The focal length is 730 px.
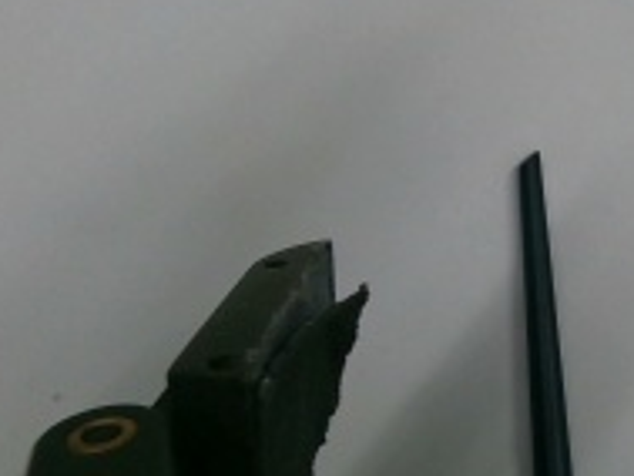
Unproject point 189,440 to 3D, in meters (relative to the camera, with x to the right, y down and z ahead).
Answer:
(-0.012, 0.019, 0.073)

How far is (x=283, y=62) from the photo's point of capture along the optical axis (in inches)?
7.11

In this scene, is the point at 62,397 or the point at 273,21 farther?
the point at 273,21

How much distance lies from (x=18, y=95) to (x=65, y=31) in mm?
19

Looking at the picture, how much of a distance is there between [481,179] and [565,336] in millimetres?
41

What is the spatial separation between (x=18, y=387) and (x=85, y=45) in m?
0.080

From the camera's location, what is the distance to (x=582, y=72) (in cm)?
17.2

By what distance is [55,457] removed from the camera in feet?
0.227

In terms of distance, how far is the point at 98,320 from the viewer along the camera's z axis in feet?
0.540

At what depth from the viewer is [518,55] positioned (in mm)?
175

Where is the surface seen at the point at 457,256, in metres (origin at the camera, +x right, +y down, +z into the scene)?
(0.031, 0.004, 0.160)

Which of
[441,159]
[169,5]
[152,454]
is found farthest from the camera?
[169,5]

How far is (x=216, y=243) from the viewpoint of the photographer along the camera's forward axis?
0.550 ft

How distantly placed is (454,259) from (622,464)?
0.185 feet

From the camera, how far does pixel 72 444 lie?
0.071 m

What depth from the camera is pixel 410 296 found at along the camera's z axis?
0.159m

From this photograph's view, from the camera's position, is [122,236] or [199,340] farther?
[122,236]

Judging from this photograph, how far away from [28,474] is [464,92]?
133mm

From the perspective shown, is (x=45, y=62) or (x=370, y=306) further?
(x=45, y=62)

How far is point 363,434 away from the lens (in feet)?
0.494

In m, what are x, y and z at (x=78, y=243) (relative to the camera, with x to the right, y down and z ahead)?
(-0.050, 0.001, 0.171)

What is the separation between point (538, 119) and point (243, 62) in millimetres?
72

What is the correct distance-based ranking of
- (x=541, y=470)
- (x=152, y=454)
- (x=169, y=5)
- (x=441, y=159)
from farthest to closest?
(x=169, y=5) → (x=441, y=159) → (x=541, y=470) → (x=152, y=454)
